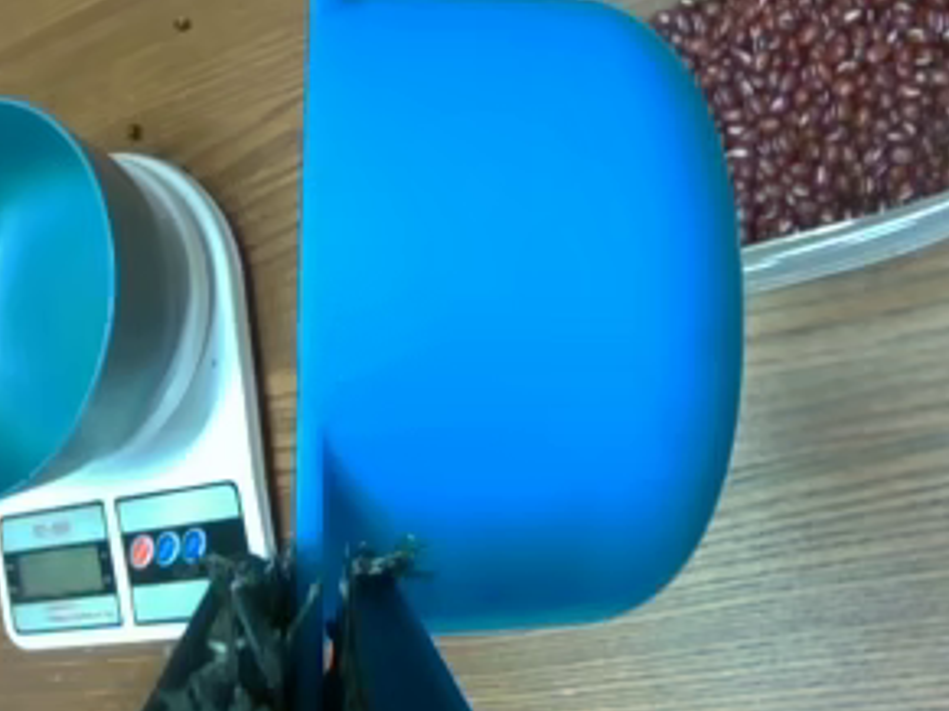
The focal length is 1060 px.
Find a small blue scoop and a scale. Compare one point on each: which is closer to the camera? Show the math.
Small blue scoop: pixel (520, 249), depth ≈ 9.6 cm
Scale: pixel (105, 536), depth ≈ 47.1 cm
Comparison: 9.6 < 47.1
Closer to the camera: small blue scoop
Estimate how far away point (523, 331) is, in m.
0.094
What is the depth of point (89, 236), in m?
0.478
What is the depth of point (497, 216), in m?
0.096
